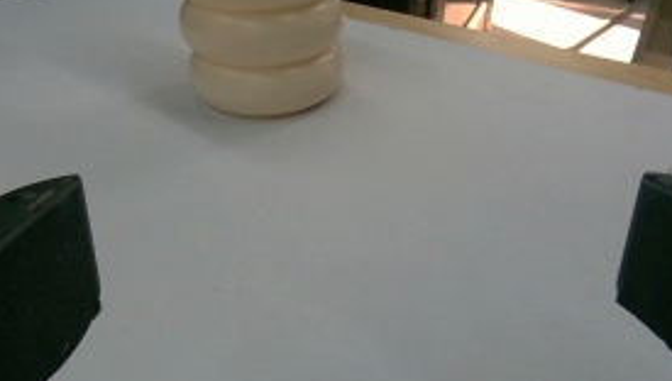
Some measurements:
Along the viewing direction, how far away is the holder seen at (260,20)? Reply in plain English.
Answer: Around 29.7 cm.
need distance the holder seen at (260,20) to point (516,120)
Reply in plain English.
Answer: Looks like 16.3 cm.
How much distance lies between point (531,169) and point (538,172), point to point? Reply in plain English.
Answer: Close to 0.4 cm.
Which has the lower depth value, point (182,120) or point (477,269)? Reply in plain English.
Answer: Point (477,269) is nearer the lens.
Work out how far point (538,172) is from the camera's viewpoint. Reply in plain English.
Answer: Depth: 27.8 cm.
